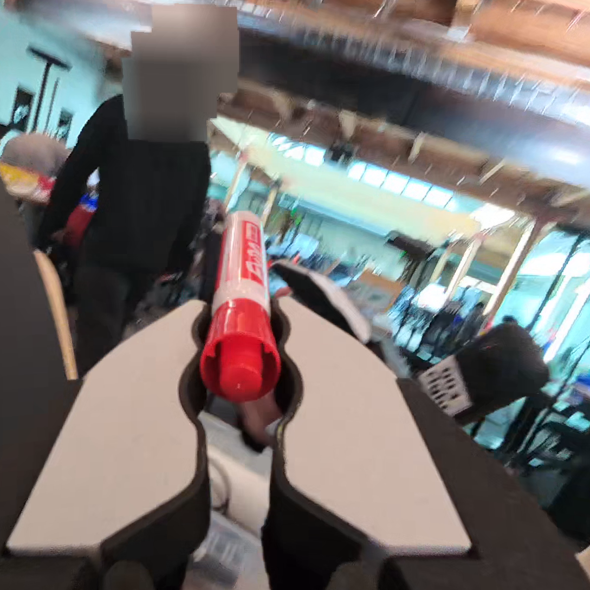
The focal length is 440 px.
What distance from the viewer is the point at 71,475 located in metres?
0.07

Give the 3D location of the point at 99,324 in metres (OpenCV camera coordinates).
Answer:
(-0.737, 0.114, 1.543)

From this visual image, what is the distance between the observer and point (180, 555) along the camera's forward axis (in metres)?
0.07

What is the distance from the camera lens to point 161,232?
155.8 centimetres

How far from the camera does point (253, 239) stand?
0.16 m

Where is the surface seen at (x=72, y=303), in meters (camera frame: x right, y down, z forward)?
(-1.610, 0.063, 2.967)

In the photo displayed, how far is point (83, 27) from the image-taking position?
190.18 inches

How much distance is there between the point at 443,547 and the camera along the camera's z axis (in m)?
0.06

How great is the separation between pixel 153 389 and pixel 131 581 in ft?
0.13

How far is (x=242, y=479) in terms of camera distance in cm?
61.9

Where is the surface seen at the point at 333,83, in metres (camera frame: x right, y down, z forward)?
(0.309, -1.956, 4.401)

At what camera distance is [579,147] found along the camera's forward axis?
13.648ft

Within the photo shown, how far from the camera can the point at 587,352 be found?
3.75 meters
